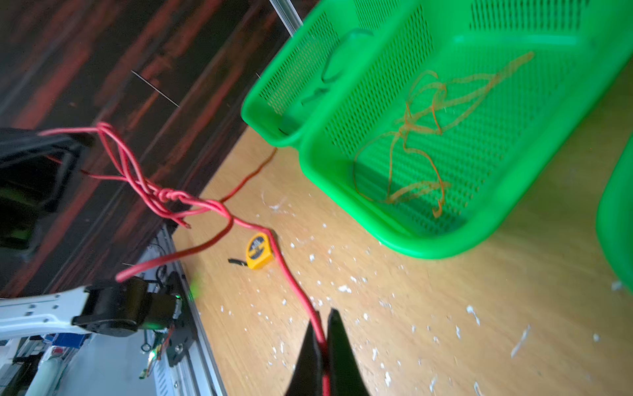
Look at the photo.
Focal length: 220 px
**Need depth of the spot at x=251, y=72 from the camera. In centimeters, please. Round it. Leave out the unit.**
71

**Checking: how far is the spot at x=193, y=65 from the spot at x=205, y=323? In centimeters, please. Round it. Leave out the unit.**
61

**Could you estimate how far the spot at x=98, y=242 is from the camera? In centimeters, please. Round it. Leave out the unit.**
61

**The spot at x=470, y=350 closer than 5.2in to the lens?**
no

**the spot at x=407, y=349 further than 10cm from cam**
yes

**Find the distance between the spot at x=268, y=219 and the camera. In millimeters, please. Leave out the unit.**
456

